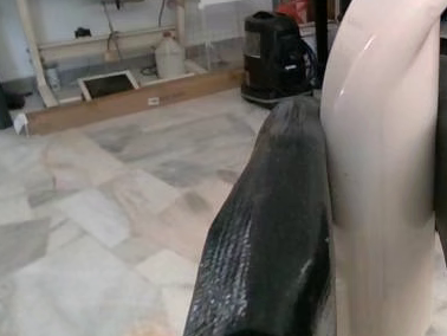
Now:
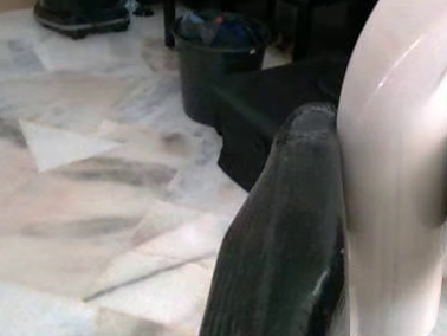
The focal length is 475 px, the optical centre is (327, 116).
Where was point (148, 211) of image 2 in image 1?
hidden
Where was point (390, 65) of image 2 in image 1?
moved
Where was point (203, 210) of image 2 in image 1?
hidden
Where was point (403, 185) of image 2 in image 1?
moved
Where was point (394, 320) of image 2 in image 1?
moved
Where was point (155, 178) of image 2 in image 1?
hidden
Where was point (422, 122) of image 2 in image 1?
moved
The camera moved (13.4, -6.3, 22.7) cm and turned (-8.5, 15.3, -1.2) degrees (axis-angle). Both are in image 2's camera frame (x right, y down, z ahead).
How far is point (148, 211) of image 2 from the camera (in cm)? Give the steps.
In image 1: hidden, so can't triangulate
Estimated depth ≈ 108.2 cm
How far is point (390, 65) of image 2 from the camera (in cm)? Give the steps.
In image 1: it moved, so can't triangulate
Estimated depth ≈ 7.0 cm
